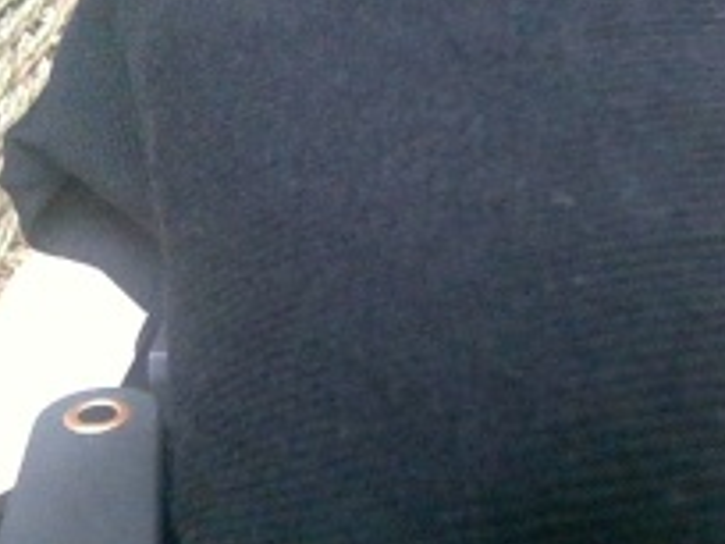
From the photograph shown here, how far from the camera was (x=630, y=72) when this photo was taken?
62 millimetres

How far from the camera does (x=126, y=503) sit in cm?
6.9

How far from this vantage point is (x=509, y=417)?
0.185ft

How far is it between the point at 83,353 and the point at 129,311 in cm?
1.7

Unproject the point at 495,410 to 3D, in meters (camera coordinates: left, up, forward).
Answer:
(-0.010, -0.010, 0.057)

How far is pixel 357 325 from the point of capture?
0.200 feet

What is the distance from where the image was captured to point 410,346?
0.194 ft

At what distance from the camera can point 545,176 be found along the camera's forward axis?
0.061 metres

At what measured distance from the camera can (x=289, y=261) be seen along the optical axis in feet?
0.212

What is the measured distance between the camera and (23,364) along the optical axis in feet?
0.684

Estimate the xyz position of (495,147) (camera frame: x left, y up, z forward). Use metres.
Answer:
(-0.011, 0.010, 0.062)

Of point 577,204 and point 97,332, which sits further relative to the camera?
point 97,332

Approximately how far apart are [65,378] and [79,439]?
0.464 feet

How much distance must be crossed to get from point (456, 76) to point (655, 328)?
0.085 feet

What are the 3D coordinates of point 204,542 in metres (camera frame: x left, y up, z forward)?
(0.013, -0.023, 0.066)

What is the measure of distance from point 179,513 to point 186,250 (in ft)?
0.077

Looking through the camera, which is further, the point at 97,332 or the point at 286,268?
the point at 97,332

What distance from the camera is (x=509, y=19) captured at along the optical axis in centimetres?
6.5

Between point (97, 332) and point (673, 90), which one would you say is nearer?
point (673, 90)

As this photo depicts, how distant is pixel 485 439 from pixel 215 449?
0.024 meters
